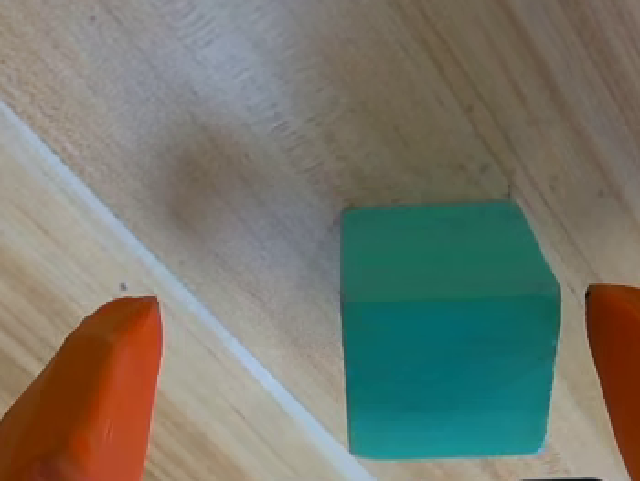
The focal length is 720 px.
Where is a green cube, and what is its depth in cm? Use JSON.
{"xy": [448, 286], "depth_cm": 13.4}
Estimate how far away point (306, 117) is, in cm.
15.5
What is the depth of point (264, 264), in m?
0.17
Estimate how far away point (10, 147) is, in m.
0.16
